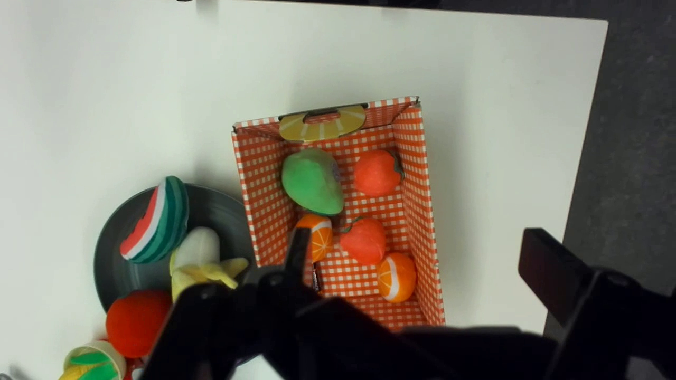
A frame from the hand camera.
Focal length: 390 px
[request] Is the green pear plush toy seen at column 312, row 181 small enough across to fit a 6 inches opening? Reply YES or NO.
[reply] YES
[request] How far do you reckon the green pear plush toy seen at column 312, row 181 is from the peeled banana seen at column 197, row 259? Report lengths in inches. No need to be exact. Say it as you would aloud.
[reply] Seven inches
